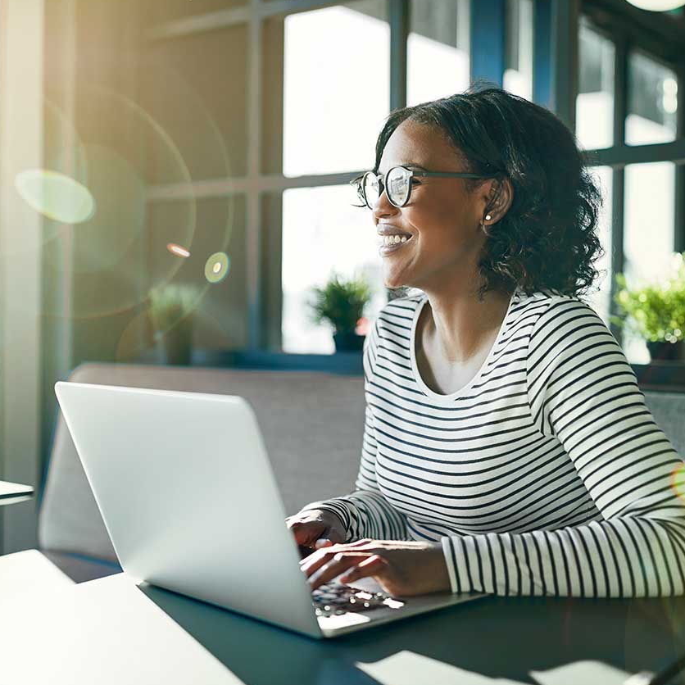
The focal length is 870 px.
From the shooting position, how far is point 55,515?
240 cm

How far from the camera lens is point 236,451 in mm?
767

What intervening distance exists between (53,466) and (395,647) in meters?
1.86

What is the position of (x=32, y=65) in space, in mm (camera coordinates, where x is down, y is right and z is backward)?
(-904, -1010, -2836)

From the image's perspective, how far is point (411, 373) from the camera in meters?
1.41

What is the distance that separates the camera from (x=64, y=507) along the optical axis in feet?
7.80

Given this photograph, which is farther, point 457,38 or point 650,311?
point 457,38

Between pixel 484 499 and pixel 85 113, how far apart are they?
2.20 m

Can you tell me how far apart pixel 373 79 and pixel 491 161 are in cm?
149

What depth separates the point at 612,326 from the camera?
218 centimetres

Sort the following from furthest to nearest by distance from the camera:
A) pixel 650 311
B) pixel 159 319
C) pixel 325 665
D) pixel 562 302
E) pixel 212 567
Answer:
1. pixel 159 319
2. pixel 650 311
3. pixel 562 302
4. pixel 212 567
5. pixel 325 665

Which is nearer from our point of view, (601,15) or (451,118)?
(451,118)

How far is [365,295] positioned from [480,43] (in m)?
1.02

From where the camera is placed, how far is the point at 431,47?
2959 mm

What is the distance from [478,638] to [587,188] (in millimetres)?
844

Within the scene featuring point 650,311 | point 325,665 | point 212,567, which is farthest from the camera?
point 650,311

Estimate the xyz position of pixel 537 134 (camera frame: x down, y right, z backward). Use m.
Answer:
(-0.33, 0.31, -1.36)

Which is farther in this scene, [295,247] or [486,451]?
[295,247]

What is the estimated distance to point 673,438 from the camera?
158 cm

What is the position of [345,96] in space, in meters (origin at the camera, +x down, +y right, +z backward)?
(-0.79, 0.01, -2.79)

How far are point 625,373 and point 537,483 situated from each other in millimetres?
224

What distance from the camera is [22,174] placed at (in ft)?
9.35

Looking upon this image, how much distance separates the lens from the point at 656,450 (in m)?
1.03
